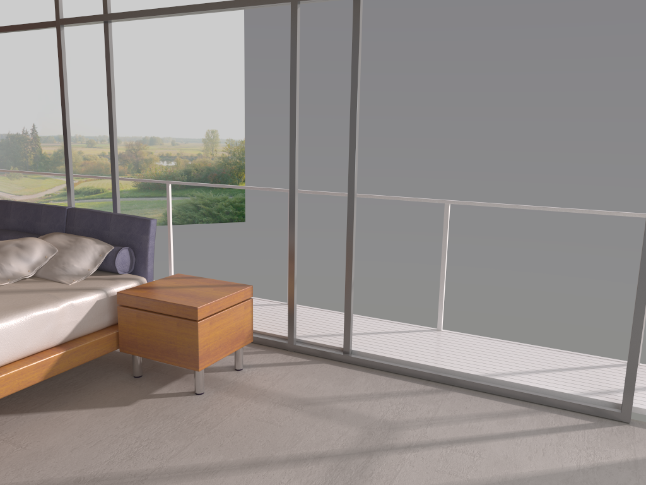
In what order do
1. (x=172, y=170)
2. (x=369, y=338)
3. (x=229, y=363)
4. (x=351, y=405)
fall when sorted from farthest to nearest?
(x=172, y=170) > (x=369, y=338) > (x=229, y=363) > (x=351, y=405)

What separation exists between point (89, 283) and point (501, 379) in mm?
2668

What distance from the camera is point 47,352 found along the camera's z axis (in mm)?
3136

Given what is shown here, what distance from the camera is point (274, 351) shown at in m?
4.03

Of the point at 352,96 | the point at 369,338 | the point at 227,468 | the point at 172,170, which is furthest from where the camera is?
the point at 172,170

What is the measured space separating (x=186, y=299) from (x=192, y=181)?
21.4 meters

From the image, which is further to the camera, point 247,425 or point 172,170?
point 172,170

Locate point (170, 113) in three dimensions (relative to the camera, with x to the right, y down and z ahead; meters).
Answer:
(-6.32, -5.30, 23.10)

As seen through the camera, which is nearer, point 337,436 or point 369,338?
point 337,436

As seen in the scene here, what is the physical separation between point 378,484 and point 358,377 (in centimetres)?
113

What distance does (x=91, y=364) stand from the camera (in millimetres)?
3741

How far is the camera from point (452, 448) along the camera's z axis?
281 centimetres

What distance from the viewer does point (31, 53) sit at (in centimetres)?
2074

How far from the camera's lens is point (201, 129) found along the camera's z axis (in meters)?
23.7

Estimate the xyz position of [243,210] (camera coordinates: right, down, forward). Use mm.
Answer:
(-3554, -1430, 25115)

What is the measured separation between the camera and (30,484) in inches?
97.0

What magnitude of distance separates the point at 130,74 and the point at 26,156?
5070 millimetres

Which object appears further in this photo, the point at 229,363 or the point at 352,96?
the point at 229,363

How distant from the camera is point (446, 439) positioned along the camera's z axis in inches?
114

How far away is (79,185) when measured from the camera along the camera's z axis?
72.8 feet

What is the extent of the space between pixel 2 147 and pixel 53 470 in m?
21.7

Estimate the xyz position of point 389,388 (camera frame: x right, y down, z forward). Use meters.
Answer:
(0.41, 0.91, 3.47)

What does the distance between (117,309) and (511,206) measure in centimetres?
272
